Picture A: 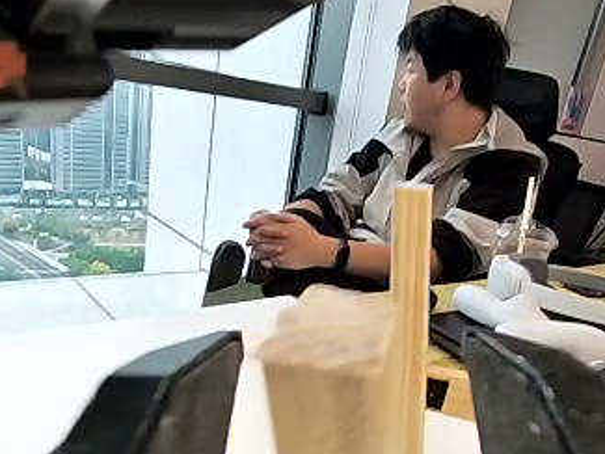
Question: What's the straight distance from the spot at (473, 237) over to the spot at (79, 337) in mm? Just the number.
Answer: 728

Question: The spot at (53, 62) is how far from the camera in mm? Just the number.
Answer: 157

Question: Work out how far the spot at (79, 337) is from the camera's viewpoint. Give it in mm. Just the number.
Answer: 553

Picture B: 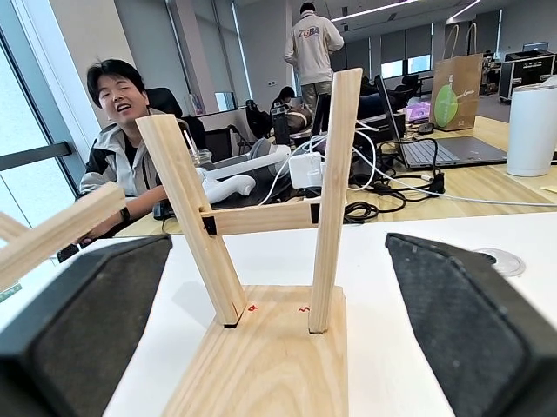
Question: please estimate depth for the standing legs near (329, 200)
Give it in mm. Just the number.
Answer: 211

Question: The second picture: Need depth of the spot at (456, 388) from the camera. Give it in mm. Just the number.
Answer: 62

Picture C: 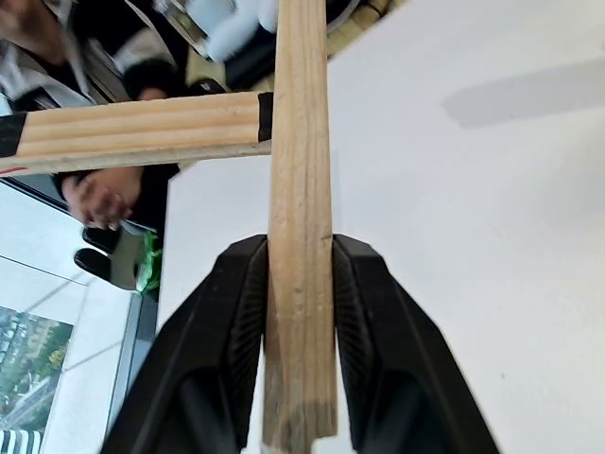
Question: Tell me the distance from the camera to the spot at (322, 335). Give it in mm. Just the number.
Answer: 83

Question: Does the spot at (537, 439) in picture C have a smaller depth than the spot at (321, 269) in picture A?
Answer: yes

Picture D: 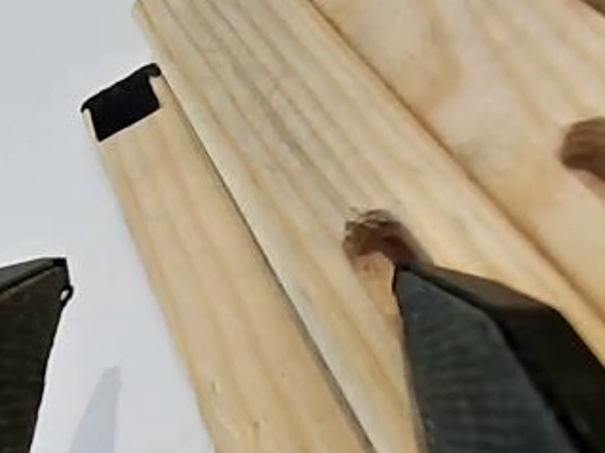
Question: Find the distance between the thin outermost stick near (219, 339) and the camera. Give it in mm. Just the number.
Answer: 110

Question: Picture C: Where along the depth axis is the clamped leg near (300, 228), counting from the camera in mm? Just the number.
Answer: 93

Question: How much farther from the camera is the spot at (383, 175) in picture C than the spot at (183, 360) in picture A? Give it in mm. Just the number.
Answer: 157

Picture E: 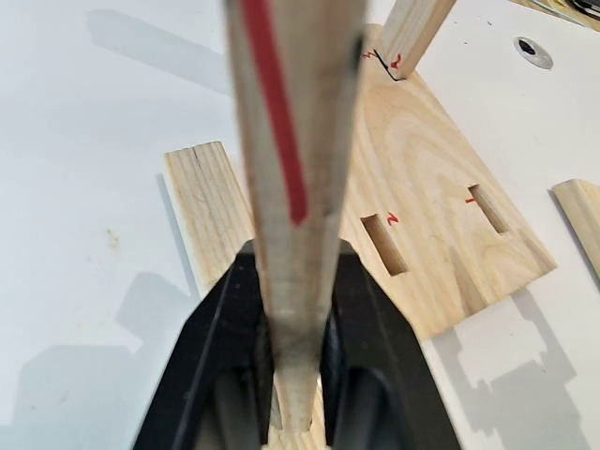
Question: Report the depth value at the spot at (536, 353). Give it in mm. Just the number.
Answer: 177

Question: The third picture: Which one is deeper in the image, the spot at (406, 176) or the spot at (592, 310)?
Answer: spot at (406, 176)

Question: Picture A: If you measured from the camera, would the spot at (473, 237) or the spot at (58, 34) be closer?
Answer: spot at (58, 34)

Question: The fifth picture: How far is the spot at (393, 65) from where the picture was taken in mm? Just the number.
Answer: 213

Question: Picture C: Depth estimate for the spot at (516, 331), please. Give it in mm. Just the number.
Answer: 145

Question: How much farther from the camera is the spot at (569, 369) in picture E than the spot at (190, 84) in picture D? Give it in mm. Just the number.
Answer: 42

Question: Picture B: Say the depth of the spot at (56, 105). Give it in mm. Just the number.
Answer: 1332

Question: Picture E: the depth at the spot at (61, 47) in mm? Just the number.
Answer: 182

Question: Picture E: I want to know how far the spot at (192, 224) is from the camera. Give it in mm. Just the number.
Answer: 142

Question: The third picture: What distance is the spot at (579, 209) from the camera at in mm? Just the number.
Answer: 153

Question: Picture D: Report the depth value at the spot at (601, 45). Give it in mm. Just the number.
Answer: 115

